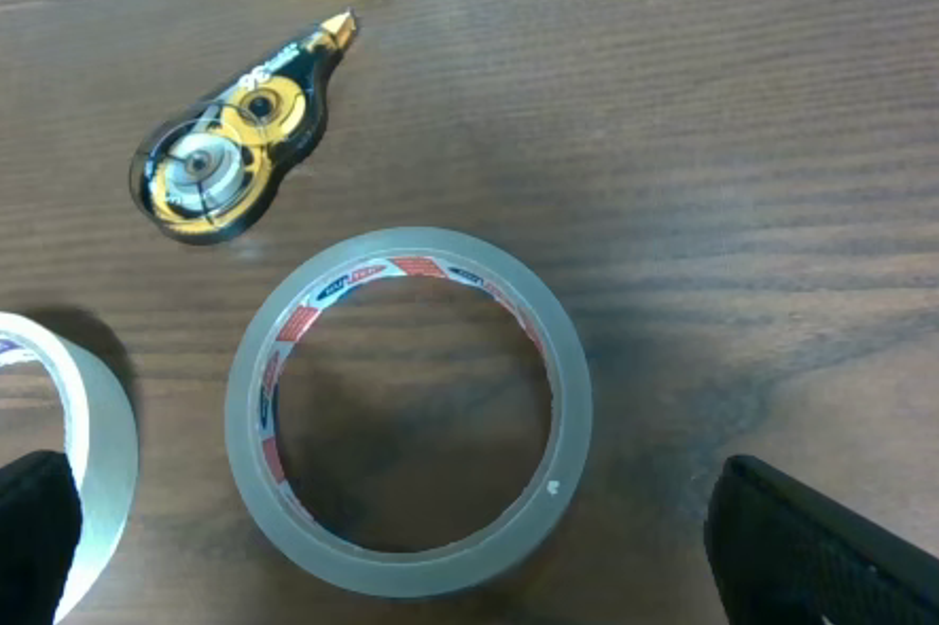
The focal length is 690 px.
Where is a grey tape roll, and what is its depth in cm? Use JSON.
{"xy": [412, 251], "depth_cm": 19.3}
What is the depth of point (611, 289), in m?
0.19
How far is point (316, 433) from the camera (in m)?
0.19
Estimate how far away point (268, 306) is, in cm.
19.6
